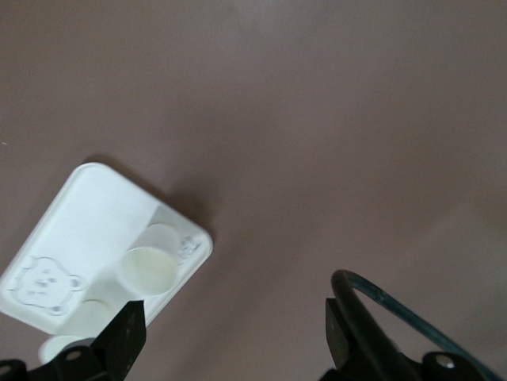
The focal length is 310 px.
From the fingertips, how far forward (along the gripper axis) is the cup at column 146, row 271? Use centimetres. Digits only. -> 21.3
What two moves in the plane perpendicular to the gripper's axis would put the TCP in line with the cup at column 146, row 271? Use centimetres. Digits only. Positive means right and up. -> [-12.3, -6.5]
